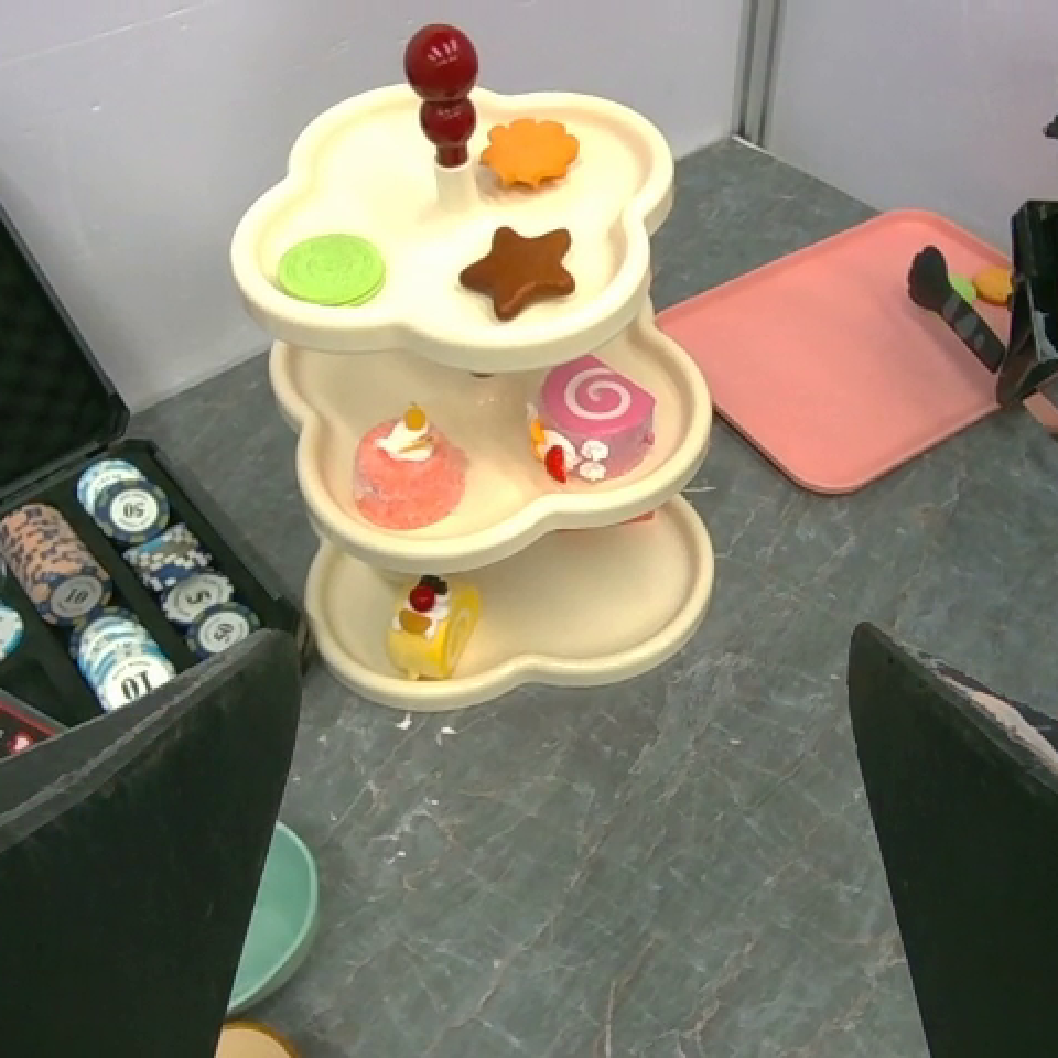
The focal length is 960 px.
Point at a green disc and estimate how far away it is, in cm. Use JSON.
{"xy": [329, 265], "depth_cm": 40.2}
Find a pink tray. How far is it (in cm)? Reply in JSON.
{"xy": [849, 380], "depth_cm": 70.1}
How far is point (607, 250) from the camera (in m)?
0.407
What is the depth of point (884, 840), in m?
0.131
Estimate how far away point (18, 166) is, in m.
0.594
